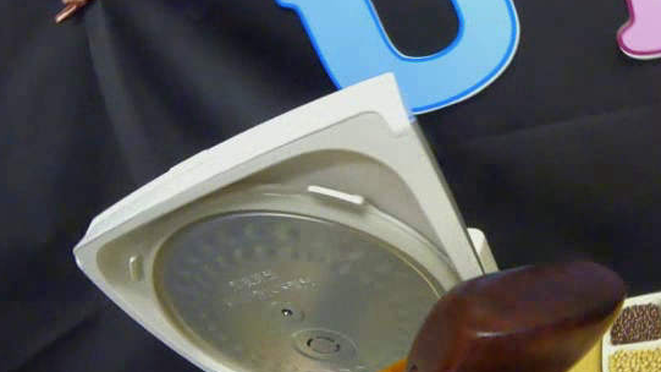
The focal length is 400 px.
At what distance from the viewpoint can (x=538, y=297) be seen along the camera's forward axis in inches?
2.28

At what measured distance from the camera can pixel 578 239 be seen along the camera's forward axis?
0.48m

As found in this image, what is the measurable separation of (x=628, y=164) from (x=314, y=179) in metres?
0.45

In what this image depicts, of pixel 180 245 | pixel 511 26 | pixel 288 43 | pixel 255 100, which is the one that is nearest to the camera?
pixel 180 245

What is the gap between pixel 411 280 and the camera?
7.51 inches

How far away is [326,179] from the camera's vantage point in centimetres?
16.9

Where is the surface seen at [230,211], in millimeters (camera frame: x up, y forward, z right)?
(-14, 189, -50)

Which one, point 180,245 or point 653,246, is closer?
point 180,245

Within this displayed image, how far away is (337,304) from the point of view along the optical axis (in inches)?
8.46

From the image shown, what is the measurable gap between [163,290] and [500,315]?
0.753 feet

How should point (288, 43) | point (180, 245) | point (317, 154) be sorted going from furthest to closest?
point (288, 43) > point (180, 245) > point (317, 154)

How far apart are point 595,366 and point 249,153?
0.45 meters

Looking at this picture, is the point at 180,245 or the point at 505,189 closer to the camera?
the point at 180,245

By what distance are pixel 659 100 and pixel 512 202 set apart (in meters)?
0.26

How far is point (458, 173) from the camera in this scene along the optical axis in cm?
52.3

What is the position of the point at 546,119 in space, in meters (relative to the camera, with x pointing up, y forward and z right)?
(0.097, 0.429, 0.266)

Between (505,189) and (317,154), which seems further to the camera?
(505,189)

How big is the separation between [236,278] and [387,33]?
408 mm

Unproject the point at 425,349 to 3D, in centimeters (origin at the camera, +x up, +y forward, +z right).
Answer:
(-3.8, 7.2, 1.8)

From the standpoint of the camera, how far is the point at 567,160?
0.44 m

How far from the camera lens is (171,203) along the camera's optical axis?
0.604ft

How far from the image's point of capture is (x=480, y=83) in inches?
17.60

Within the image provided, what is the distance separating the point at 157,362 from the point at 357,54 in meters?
0.96
